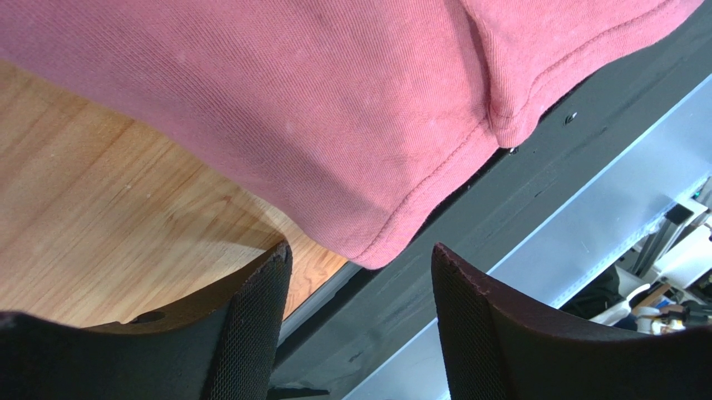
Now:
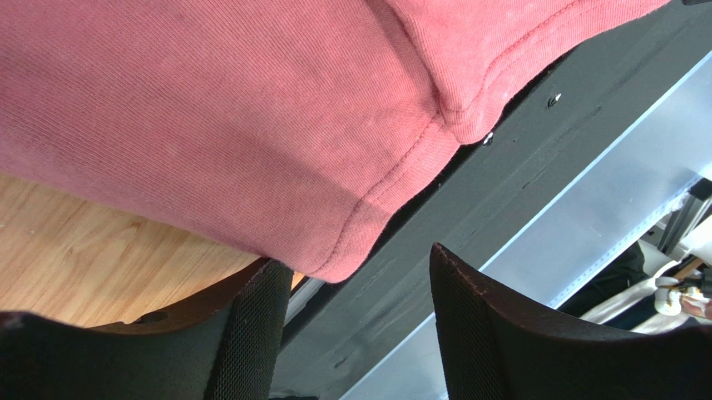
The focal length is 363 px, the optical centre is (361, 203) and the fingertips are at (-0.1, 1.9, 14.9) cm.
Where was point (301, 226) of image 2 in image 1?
[355, 208]
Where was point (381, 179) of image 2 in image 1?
[430, 174]
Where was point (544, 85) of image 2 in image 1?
[565, 104]
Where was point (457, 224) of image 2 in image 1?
[476, 226]
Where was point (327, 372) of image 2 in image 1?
[342, 365]
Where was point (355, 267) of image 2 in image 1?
[394, 255]
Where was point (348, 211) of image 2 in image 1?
[398, 201]
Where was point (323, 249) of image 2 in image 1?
[369, 232]
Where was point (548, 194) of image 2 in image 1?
[554, 205]
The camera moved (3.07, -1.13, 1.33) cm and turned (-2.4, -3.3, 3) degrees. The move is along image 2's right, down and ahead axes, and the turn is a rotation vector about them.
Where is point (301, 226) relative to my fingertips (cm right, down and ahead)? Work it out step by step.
In image 1: (355, 208)
Lens distortion: small
Corrected for the turn = (355, 208) rotated by (2.4, 3.3, -3) degrees = (376, 193)
Disparity in x = 376 - 301 = 75 px
Pixels from centre = 376 - 361 = 15 px
Depth = (focal length * move right - pixels from centre * move ahead) / disparity = (363 * 3.07 - 15 * 1.33) / 75 = (1114.41 - 19.95) / 75 = 1094.46 / 75 = 14.6 cm
Right of the camera = (x - centre x) * depth / focal length = (301 - 361) * 14.6 / 363 = -2.4 cm
Down from the camera = (y - centre y) * depth / focal length = (226 - 203) * 14.6 / 363 = 0.9 cm
Offset = (right, down, depth) - fingertips = (-2.4, 0.9, 14.6) - (-0.1, 1.9, 14.9) = (-2.3, -1.0, -0.3) cm
Between the fingers? maybe
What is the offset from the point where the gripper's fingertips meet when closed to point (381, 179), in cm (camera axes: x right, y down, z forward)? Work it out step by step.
In image 1: (430, 174)
Lens distortion: small
Corrected for the turn = (430, 174) rotated by (2.4, 3.3, -3) degrees = (450, 154)
Disparity in x = 450 - 381 = 69 px
Pixels from centre = 450 - 361 = 89 px
Depth = (focal length * move right - pixels from centre * move ahead) / disparity = (363 * 3.07 - 89 * 1.33) / 69 = (1114.41 - 118.37) / 69 = 996.04 / 69 = 14.4 cm
Right of the camera = (x - centre x) * depth / focal length = (381 - 361) * 14.4 / 363 = 0.8 cm
Down from the camera = (y - centre y) * depth / focal length = (179 - 203) * 14.4 / 363 = -1.0 cm
Offset = (right, down, depth) - fingertips = (0.8, -1.0, 14.4) - (-0.1, 1.9, 14.9) = (0.9, -2.9, -0.5) cm
Between the fingers? no
